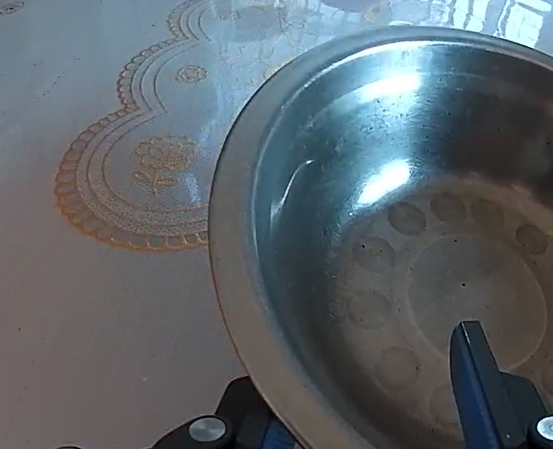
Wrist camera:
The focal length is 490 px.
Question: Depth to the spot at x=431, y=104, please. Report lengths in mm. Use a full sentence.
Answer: The estimated depth of the spot at x=431, y=104 from the camera is 173mm.

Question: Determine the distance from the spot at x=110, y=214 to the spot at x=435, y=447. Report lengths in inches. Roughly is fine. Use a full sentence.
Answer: The 3D distance between the spot at x=110, y=214 and the spot at x=435, y=447 comes to 7in.

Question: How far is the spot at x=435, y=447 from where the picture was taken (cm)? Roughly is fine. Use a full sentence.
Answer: The spot at x=435, y=447 appears at a camera distance of 13cm.

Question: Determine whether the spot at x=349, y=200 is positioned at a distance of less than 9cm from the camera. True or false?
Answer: false

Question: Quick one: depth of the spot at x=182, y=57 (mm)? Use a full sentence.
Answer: The estimated depth of the spot at x=182, y=57 from the camera is 313mm.

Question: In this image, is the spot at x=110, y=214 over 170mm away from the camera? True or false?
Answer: true

